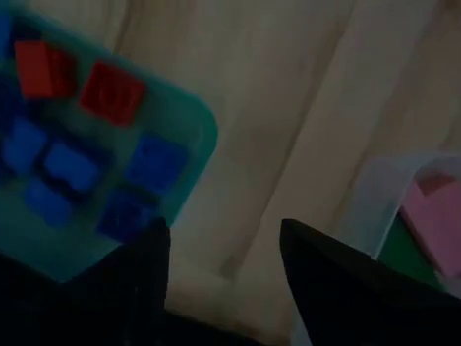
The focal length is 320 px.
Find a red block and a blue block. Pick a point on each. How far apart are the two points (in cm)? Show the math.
Red block: at (113, 93), depth ≈ 20.2 cm
Blue block: at (159, 156), depth ≈ 20.6 cm
Offset in the image plane ≈ 4.9 cm
Depth offset = 20.6 - 20.2 = 0.4 cm
Total distance = √(offset in the image plane² + depth offset²) = √(4.9² + 0.4²) = 4.9 cm
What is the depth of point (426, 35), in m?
0.200
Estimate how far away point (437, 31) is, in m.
0.200
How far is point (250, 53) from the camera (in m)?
0.209
